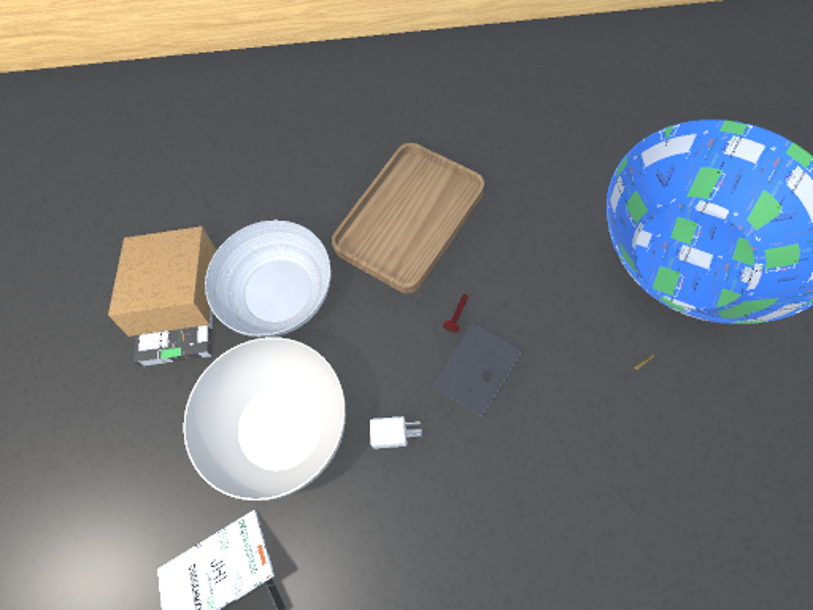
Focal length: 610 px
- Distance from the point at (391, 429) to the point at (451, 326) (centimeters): 13.4 cm
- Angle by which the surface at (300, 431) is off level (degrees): 0 deg
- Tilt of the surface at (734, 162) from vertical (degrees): 29 deg
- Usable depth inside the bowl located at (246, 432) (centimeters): 6.1 cm
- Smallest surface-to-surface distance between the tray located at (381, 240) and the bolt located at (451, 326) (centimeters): 5.0 cm
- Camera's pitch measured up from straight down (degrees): 23 deg
